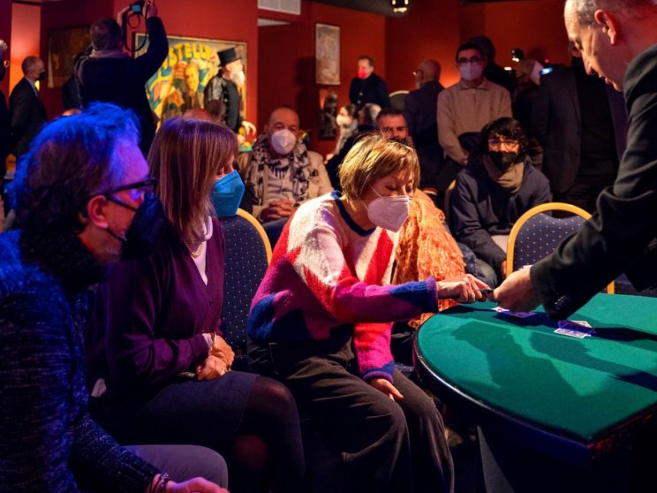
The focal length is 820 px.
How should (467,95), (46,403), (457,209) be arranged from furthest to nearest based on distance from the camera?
(467,95) > (457,209) > (46,403)

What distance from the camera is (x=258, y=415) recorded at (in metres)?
2.18

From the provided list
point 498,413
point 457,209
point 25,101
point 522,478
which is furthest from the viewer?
point 25,101

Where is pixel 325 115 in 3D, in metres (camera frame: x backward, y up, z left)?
(-14.74, 2.36, 0.05)

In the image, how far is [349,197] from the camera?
2573mm

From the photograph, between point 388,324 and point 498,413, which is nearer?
point 498,413

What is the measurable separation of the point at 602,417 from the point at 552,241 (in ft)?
6.78

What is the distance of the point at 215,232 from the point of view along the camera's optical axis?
2.46 m

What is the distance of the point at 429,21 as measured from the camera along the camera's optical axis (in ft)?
50.7

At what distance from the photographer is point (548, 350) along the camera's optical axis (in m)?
1.94

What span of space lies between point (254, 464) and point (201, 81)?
10.2m

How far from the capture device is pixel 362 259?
102 inches

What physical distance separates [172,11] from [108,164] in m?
10.5

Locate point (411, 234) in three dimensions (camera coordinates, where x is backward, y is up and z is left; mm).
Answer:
(-3083, 45, -312)

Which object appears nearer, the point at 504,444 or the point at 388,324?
the point at 504,444

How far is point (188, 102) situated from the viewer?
38.4 ft

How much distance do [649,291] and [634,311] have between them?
4.65 feet

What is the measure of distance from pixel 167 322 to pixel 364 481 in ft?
2.37

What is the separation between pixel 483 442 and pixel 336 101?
13299mm

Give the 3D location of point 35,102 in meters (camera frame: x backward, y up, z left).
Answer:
(-8.48, 1.45, 2.96)

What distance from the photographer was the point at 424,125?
631 cm

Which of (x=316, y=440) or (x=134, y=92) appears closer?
(x=316, y=440)

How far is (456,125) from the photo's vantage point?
6.03m
